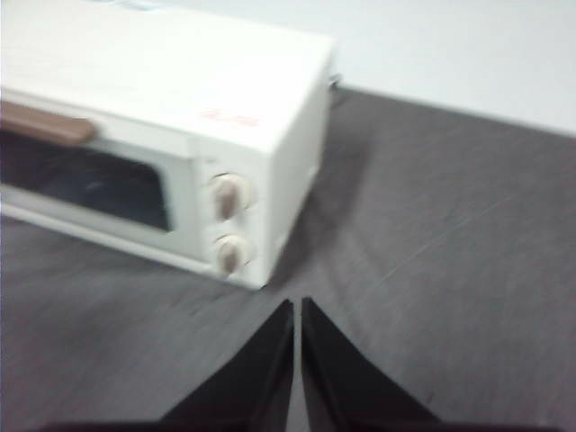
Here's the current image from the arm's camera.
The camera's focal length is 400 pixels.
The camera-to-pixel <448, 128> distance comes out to 70.1 cm.
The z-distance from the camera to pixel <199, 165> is 32.4 cm.
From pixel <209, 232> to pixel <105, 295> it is 14.7 cm.
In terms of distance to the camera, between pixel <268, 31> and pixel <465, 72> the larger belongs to pixel <465, 72>.
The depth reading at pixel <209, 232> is 38.0 cm.
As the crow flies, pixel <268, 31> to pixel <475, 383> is 41.3 cm.
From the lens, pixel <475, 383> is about 39.2 cm away.
